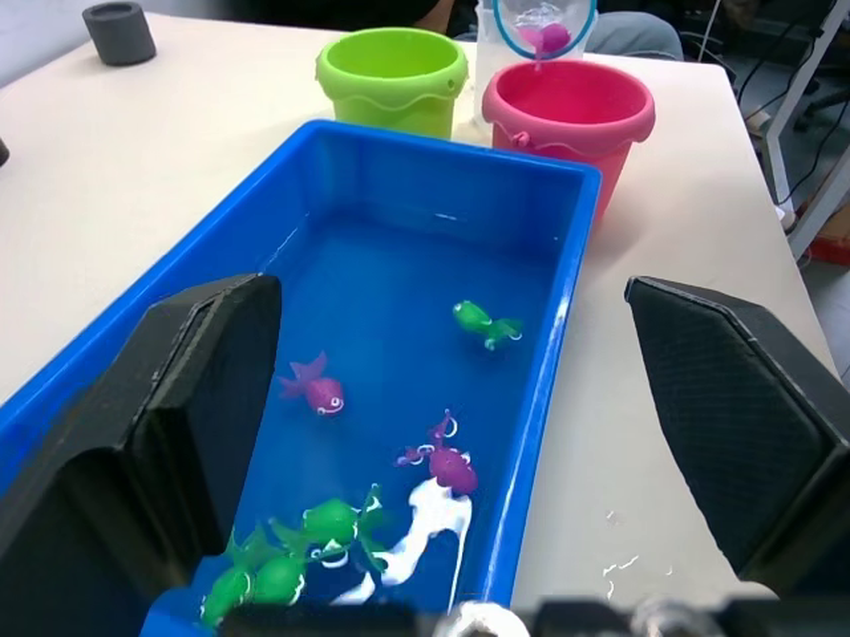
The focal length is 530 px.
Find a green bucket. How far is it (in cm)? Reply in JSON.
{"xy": [426, 76], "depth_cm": 36.3}
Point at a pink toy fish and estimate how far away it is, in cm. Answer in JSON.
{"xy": [323, 392], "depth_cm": 26.5}
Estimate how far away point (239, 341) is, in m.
0.07
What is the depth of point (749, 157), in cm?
46.9
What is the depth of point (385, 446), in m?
0.25
